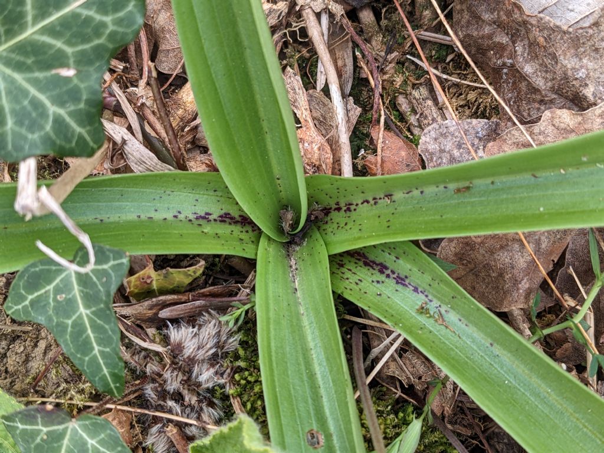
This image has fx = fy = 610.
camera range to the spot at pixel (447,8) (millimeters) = 230
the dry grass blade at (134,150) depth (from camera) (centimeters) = 20.3
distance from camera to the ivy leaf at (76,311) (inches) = 6.4
